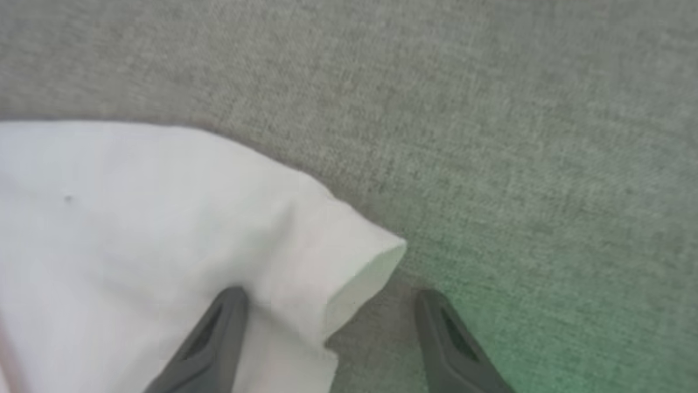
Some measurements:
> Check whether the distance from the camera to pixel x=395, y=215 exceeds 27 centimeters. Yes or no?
No.
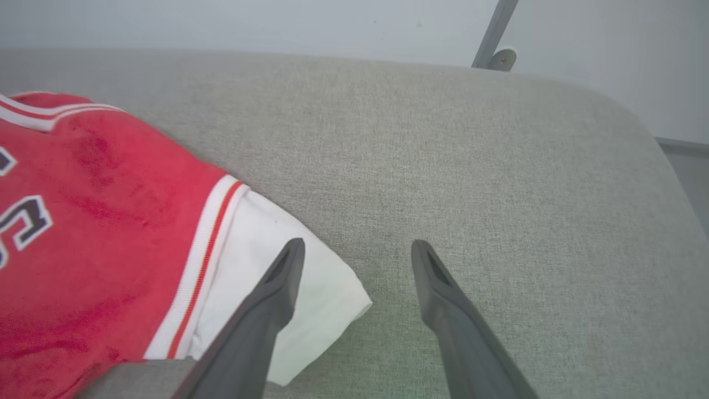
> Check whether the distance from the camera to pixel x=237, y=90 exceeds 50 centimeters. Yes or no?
No.
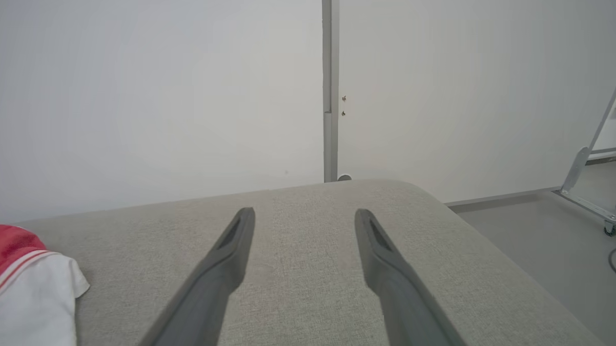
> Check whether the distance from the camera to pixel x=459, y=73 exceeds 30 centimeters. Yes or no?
Yes.
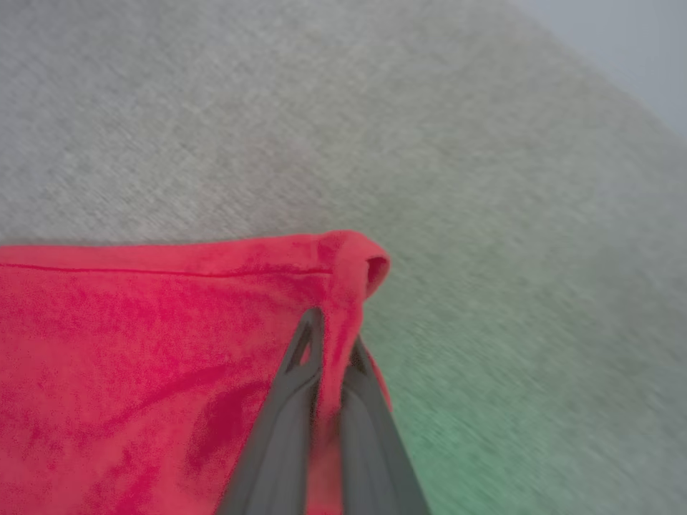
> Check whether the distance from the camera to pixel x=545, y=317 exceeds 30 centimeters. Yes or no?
No.
